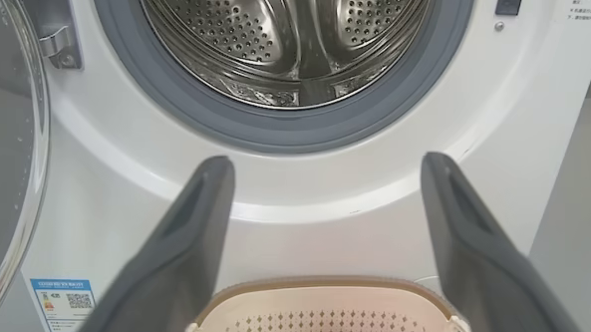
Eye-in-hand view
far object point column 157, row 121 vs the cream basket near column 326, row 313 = cream basket near column 326, row 313
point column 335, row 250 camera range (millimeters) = 563
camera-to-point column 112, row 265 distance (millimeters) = 573
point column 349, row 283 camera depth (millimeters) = 579
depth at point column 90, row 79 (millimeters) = 457
